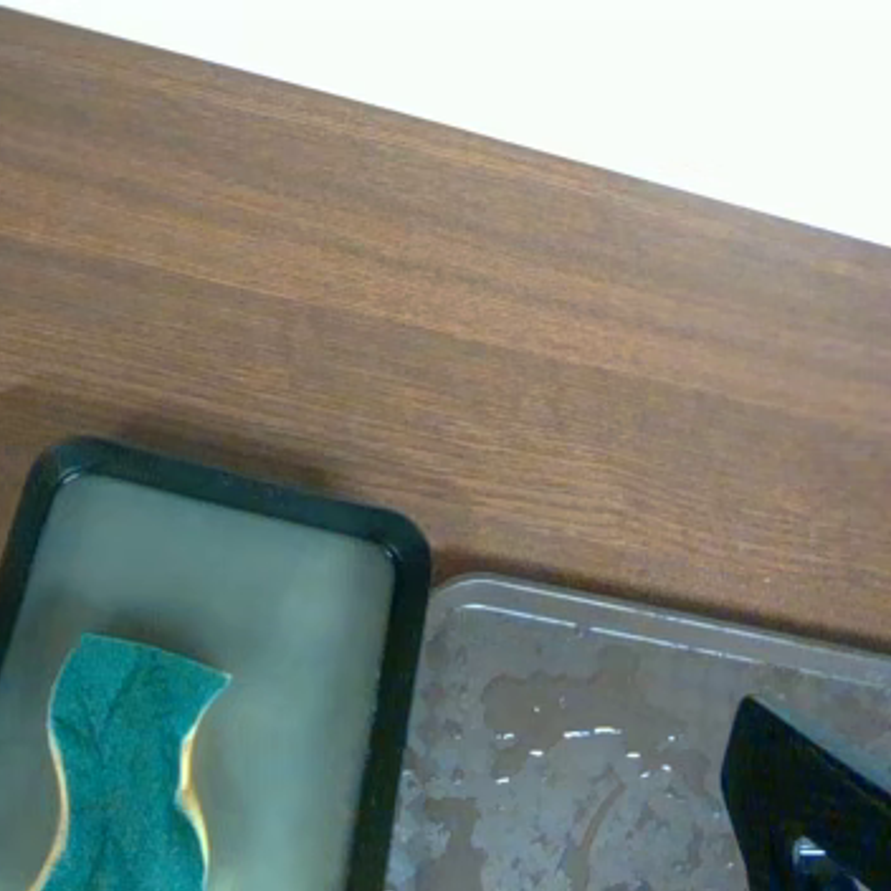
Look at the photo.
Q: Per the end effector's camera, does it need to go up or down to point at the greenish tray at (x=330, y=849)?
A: down
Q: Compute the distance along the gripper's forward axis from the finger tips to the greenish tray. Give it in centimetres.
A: 18.4 cm
